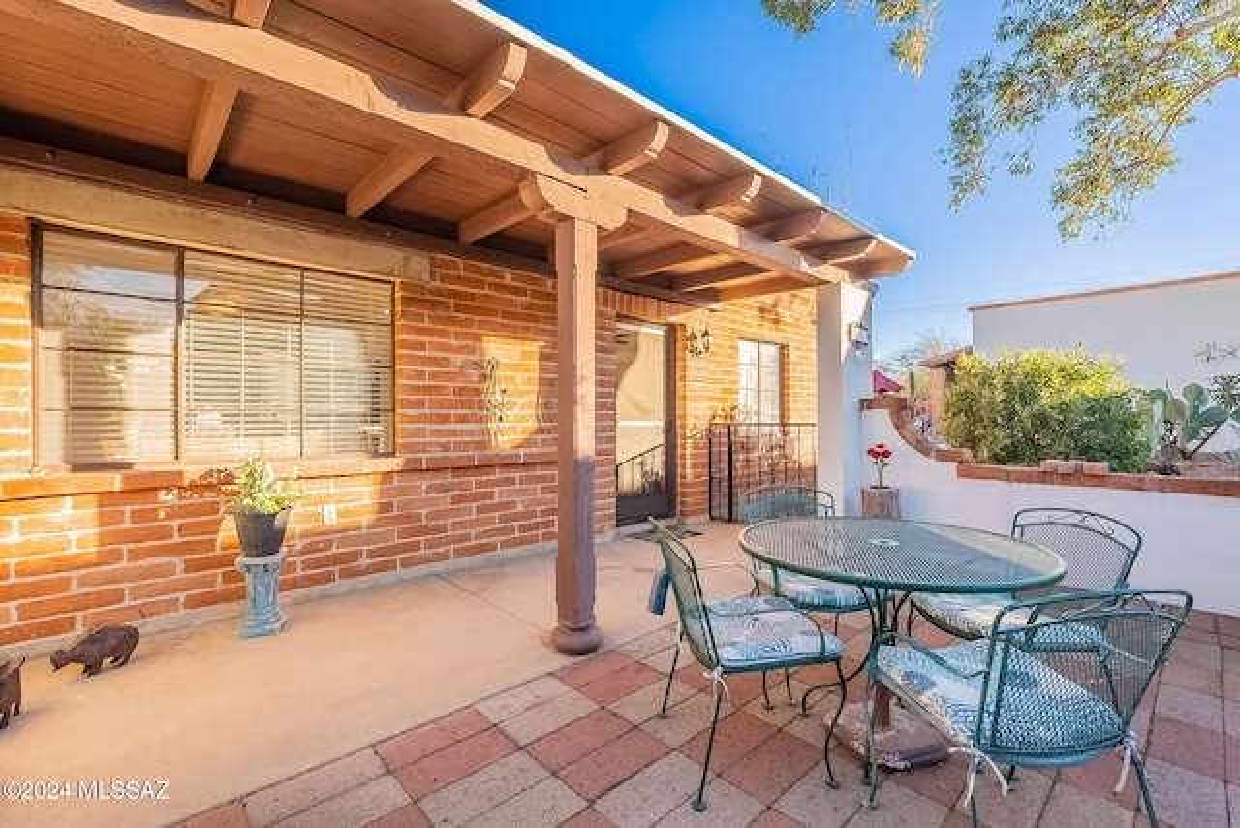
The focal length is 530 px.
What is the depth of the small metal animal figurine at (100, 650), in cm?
248.4
